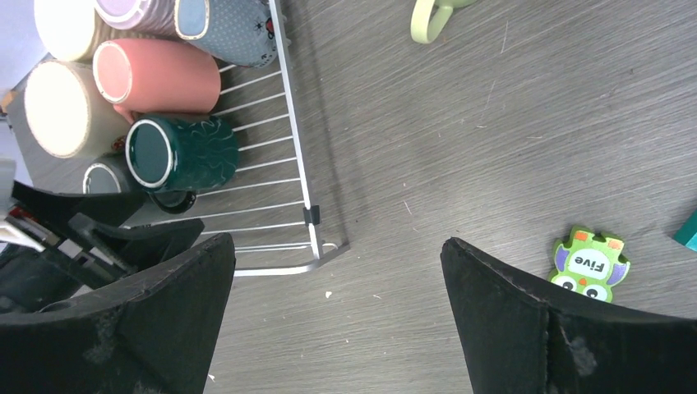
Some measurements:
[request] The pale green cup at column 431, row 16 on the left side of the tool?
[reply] no
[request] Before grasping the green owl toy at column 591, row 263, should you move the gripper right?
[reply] yes
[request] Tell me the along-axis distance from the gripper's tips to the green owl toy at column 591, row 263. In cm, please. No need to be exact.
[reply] 7cm
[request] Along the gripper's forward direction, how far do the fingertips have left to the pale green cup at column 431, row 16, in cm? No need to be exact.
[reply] 22cm
